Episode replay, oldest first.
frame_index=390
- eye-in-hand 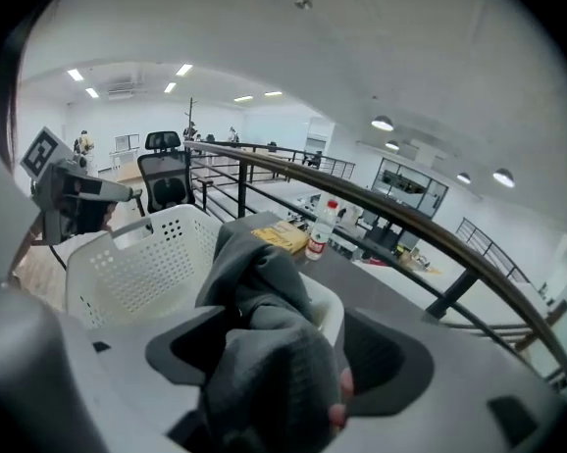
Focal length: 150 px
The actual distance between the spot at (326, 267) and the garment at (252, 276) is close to 40.4 cm.
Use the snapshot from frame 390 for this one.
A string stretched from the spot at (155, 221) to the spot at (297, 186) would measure 411.5 cm.
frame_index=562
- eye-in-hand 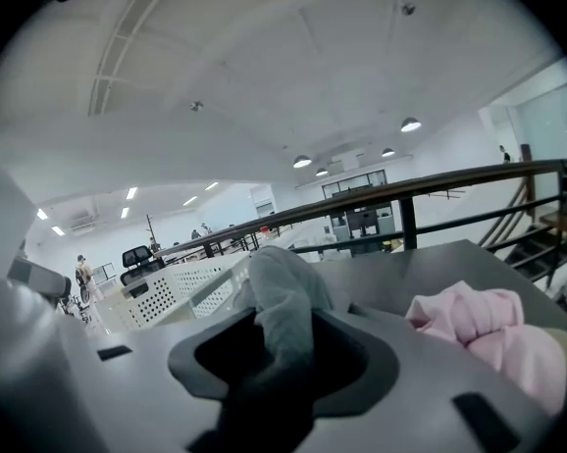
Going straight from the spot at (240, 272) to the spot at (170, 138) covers 325.4 cm.
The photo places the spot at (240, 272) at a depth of 24.2 cm.
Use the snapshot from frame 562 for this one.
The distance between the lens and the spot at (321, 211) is 70.8 cm.
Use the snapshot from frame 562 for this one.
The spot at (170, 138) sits 213.6 cm from the camera.
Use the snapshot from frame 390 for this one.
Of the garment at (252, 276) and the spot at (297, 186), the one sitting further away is the spot at (297, 186).
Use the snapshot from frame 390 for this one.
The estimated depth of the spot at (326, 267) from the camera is 51.6 cm.
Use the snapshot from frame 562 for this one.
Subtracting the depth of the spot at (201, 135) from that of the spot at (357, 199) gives -205.4 cm.
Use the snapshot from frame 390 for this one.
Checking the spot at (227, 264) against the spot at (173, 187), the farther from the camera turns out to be the spot at (173, 187).
